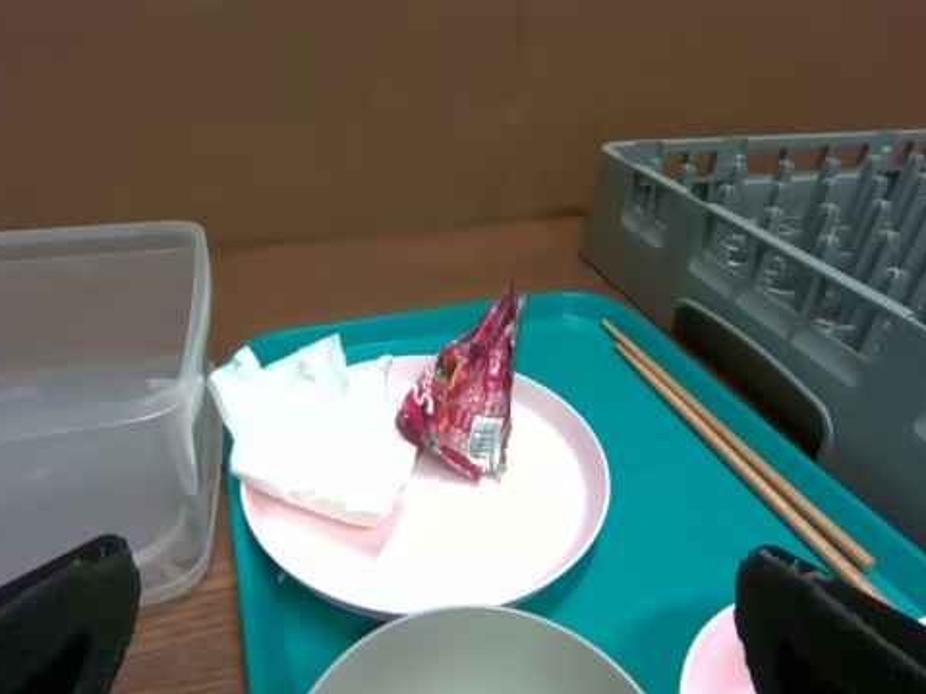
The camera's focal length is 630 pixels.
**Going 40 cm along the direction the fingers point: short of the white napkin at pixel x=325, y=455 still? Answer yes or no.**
No

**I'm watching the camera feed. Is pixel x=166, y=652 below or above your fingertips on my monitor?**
Pixel x=166, y=652 appears below the fingertips in the image.

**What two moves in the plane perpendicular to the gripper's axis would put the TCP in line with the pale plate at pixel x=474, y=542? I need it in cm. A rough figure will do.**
It's 2 cm right and 14 cm down in the gripper's frame.

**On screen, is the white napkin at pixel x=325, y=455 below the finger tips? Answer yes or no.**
No.

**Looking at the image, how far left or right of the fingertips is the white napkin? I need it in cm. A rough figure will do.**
Maybe 6 cm left.

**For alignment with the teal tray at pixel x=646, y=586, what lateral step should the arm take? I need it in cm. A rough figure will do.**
Approximately 9 cm right.

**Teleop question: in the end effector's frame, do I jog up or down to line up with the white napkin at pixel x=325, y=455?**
Move the gripper down.

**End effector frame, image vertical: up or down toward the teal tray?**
Shift down, then it points at the teal tray.

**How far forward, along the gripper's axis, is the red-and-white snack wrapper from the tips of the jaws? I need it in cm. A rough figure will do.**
Approximately 22 cm.

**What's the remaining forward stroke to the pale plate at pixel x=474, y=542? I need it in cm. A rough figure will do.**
The pale plate at pixel x=474, y=542: 16 cm.

